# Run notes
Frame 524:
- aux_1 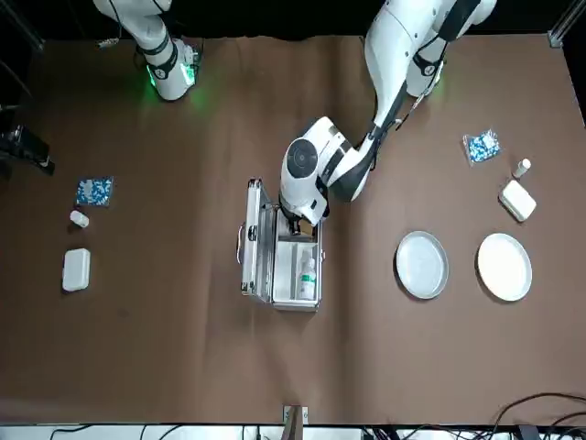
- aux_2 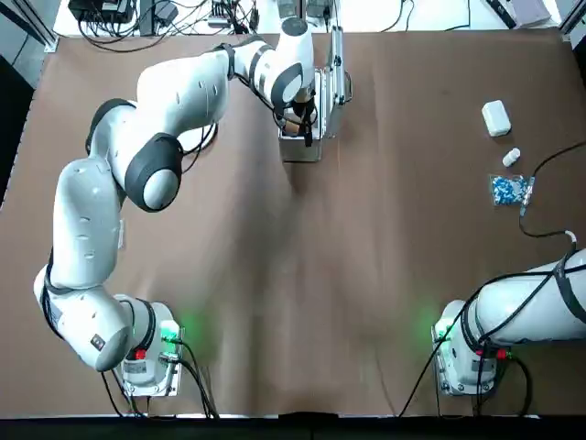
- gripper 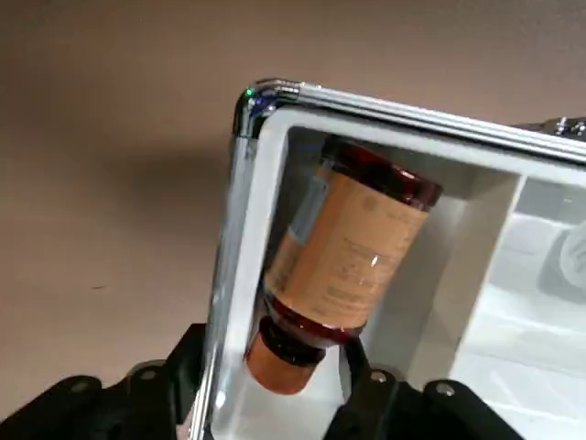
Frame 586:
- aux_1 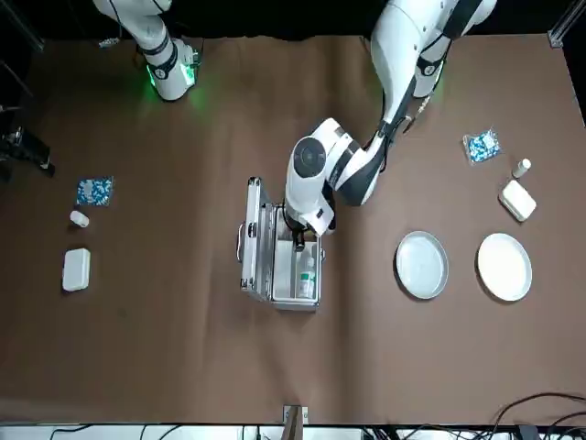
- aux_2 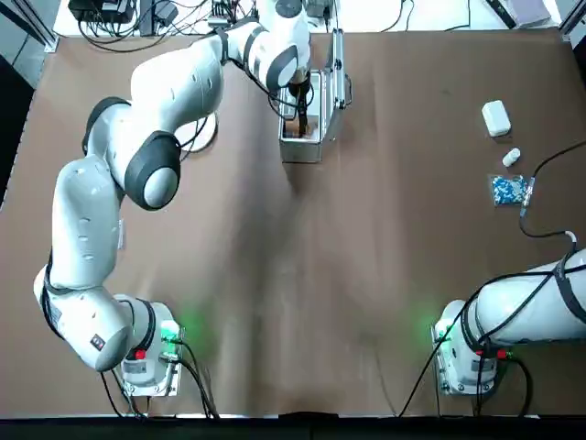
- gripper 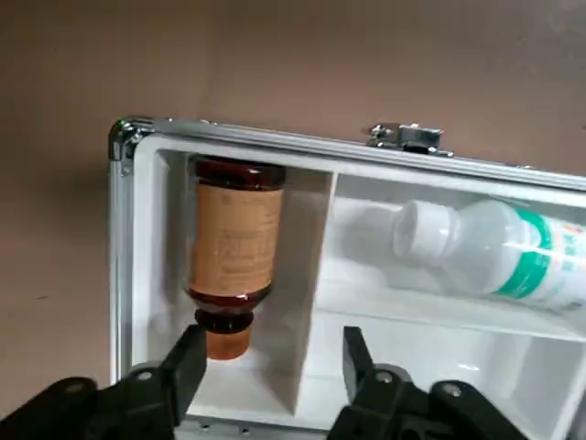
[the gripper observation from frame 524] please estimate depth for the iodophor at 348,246 11.3 cm
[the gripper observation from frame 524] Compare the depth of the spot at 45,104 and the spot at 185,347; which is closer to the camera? the spot at 185,347
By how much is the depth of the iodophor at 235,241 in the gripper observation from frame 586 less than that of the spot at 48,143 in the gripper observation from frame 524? 9.6 cm
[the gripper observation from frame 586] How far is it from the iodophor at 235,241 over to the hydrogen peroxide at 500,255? 11.5 cm
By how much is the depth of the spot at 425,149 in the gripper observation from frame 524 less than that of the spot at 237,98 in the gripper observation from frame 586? 13.9 cm
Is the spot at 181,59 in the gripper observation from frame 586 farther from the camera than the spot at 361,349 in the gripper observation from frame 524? yes
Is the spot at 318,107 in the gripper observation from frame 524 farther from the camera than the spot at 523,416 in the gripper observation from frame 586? no
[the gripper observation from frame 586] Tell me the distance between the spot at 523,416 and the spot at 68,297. 33.8 cm
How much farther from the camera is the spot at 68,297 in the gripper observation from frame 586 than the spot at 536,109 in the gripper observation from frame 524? 8.2 cm
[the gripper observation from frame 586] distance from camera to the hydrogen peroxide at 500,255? 15.4 cm
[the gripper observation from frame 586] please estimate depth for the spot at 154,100 25.3 cm
